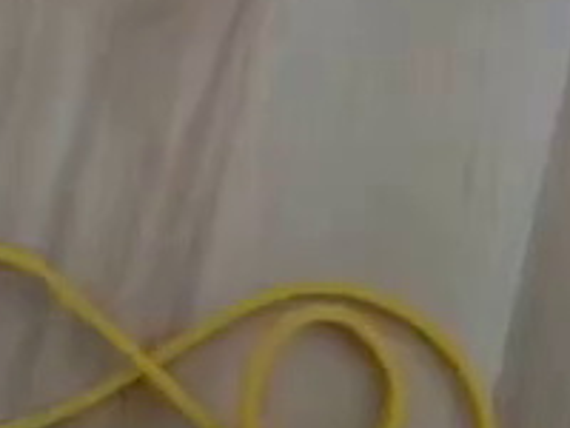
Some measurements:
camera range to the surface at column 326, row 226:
12.8 centimeters
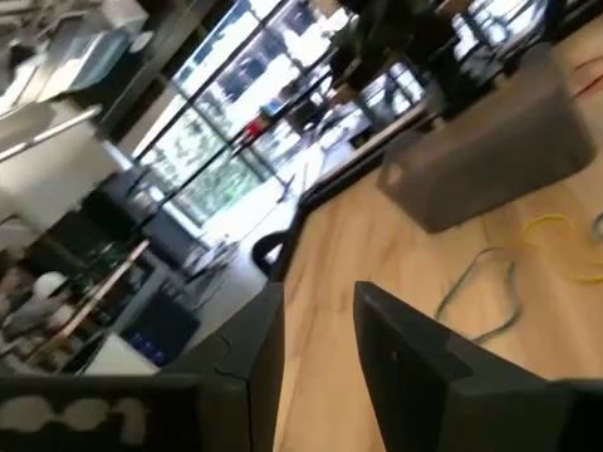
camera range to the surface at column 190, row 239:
518.0 centimeters
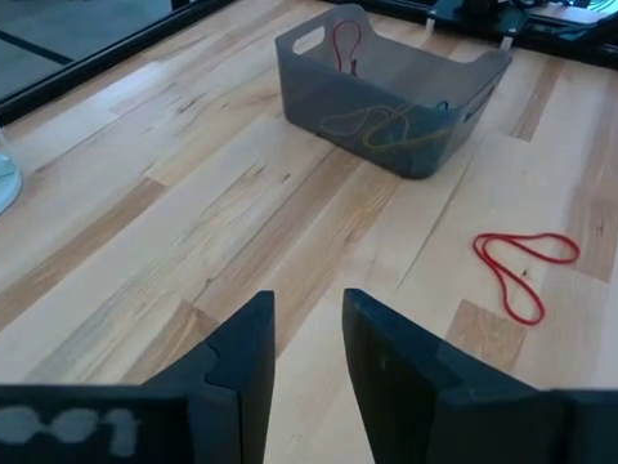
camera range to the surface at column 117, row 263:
32.0 centimeters
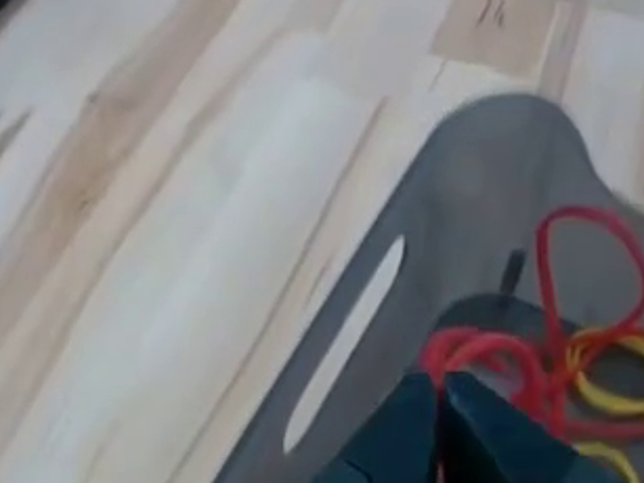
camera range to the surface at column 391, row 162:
25.5 centimeters
